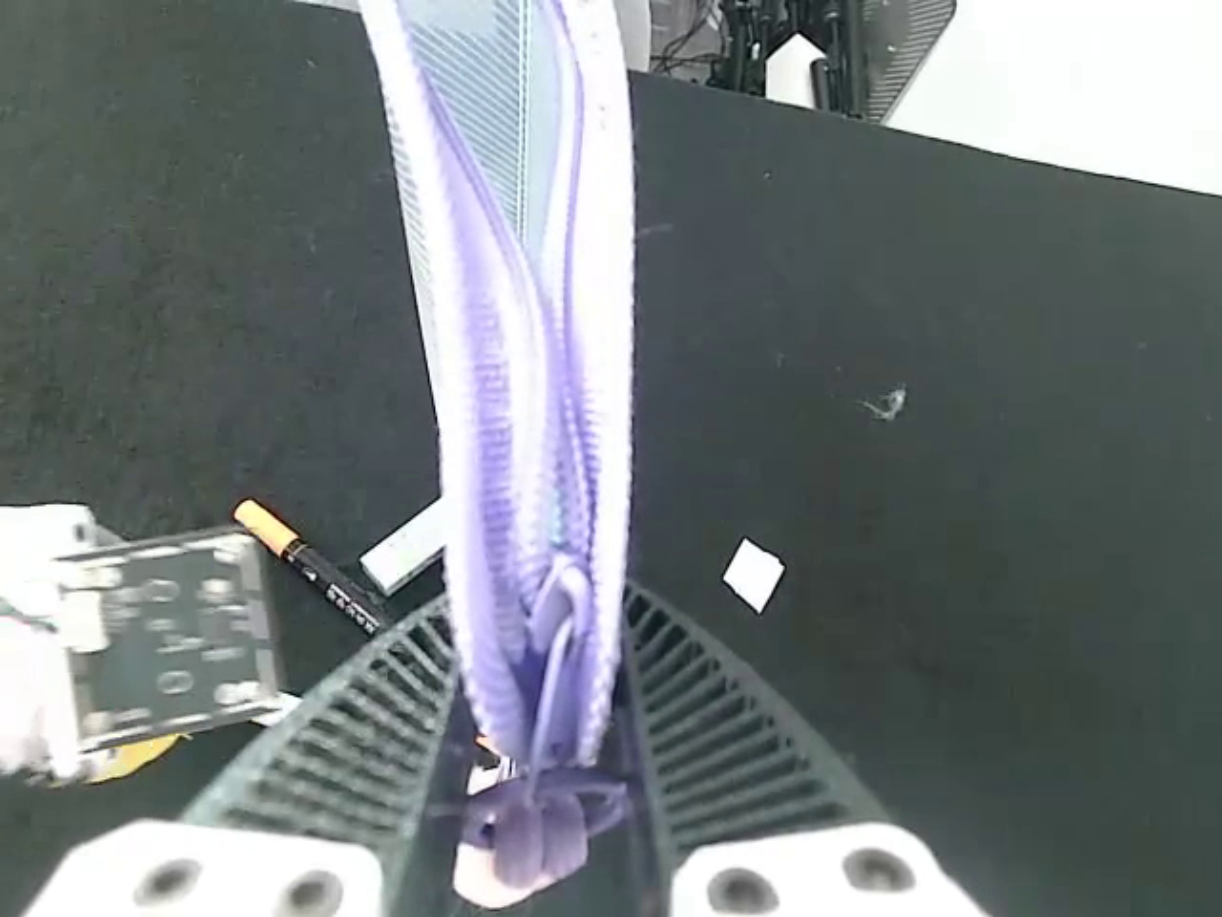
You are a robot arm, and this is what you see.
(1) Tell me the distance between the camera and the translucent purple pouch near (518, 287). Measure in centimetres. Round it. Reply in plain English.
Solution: Approximately 11 centimeters.
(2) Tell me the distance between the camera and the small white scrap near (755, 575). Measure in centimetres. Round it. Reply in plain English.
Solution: Approximately 35 centimeters.
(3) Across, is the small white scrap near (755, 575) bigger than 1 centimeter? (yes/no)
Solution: yes
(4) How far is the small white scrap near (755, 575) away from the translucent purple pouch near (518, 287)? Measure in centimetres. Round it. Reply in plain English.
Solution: About 27 centimeters, straight-line.
